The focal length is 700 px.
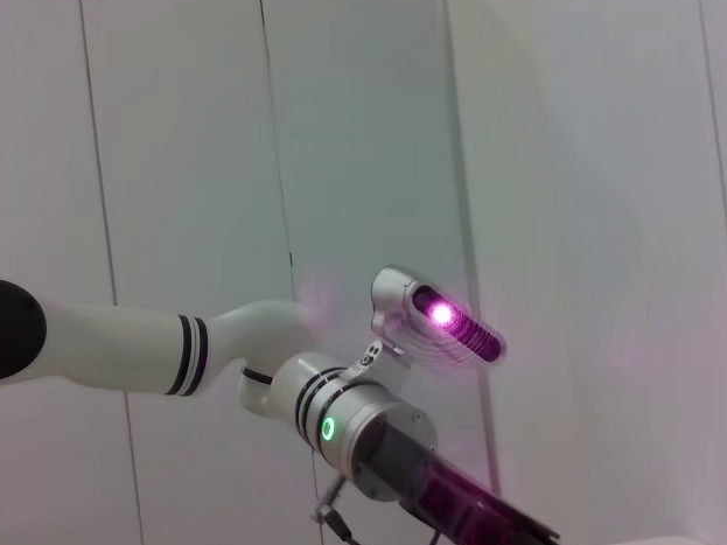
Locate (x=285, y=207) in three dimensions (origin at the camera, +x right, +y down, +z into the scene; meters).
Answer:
(-0.150, -0.125, 1.355)

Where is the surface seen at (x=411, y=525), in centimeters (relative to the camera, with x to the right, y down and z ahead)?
(8.8, 46.5, 130.2)

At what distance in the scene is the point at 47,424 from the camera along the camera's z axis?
1.316 metres

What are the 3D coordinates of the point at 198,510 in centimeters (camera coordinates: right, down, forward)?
(-30.1, 43.7, 130.6)

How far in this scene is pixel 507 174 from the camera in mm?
1088

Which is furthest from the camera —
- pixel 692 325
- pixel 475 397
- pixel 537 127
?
pixel 475 397

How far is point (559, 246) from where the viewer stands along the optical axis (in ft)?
3.079

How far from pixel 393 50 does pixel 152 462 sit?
0.900 m

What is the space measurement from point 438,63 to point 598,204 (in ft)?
2.100

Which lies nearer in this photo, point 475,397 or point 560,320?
point 560,320

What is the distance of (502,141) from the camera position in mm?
1094

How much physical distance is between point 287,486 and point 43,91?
872 mm

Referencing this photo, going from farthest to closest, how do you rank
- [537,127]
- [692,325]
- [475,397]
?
[475,397], [537,127], [692,325]

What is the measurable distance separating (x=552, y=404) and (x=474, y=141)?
46.7 cm

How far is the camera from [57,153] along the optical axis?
135.5 centimetres

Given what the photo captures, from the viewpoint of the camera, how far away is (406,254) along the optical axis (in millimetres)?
1346

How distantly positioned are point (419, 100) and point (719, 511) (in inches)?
35.86

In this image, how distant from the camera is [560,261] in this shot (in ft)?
3.099

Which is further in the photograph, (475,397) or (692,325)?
(475,397)

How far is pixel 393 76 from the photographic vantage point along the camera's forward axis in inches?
53.84

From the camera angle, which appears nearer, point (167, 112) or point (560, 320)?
point (560, 320)

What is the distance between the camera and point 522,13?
97.6 cm

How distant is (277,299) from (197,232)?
19.7 cm
